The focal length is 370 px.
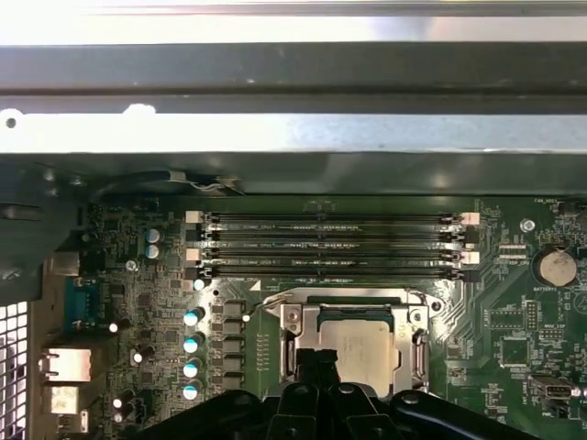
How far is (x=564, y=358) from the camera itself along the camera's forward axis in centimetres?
20.5

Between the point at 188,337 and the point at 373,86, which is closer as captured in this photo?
the point at 373,86

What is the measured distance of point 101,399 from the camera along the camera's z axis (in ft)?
0.672

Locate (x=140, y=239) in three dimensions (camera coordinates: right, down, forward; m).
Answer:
(-0.088, 0.009, 0.213)

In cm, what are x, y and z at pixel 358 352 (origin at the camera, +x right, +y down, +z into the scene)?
(3.7, 7.1, 20.0)

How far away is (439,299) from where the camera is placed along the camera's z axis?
20.7cm

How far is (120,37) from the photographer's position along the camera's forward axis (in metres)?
0.061

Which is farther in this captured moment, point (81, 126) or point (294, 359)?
point (294, 359)

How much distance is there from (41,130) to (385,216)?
17.5 centimetres

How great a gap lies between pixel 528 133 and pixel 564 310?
19.6 centimetres

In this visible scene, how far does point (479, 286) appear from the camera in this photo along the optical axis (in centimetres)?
20.7

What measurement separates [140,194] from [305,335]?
12.1 cm

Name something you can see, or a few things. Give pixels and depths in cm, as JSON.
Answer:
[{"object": "green motherboard", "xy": [495, 321], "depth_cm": 20.6}, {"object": "round silver coin battery", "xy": [555, 268], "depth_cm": 20.0}]

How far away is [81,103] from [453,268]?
193 millimetres

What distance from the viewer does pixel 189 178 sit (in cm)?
17.4

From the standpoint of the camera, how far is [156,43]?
6.1cm

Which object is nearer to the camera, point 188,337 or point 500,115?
point 500,115

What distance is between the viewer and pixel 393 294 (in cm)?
20.5
